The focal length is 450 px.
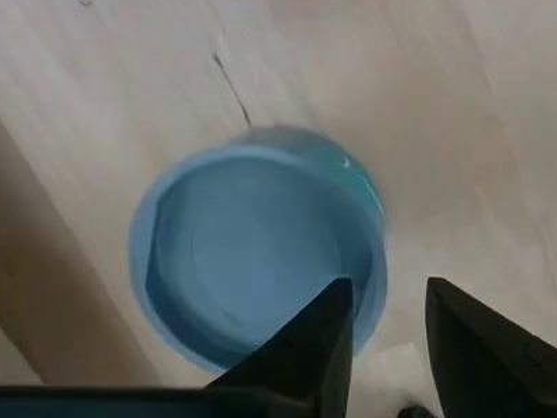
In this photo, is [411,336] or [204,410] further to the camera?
[411,336]

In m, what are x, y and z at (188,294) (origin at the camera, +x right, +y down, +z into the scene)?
(-0.024, 0.024, 0.130)

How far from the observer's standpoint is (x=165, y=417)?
3.7 centimetres

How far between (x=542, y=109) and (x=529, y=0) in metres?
0.028

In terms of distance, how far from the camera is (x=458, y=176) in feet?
0.405

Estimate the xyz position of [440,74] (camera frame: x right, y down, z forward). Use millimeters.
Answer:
(44, -36, 117)

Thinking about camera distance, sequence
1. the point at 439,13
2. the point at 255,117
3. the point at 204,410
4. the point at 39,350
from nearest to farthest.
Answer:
the point at 204,410, the point at 439,13, the point at 255,117, the point at 39,350

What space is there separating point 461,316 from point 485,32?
0.077 meters

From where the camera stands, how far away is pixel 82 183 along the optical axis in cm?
15.6

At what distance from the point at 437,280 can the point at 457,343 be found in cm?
2.5

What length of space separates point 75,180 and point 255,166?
70 mm

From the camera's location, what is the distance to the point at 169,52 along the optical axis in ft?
0.446

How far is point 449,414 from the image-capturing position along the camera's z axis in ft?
0.273

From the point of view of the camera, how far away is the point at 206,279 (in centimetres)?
13.0

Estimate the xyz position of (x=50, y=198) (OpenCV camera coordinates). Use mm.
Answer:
(-74, -3, 161)

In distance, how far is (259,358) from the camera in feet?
0.221

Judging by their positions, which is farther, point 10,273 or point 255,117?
point 10,273

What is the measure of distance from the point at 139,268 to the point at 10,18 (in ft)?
0.285

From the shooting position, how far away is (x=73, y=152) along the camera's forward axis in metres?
0.154

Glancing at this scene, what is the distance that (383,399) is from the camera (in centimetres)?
15.1

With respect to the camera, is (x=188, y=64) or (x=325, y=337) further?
(x=188, y=64)

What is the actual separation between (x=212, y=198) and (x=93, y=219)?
2.25 inches

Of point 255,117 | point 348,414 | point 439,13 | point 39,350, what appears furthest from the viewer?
point 39,350
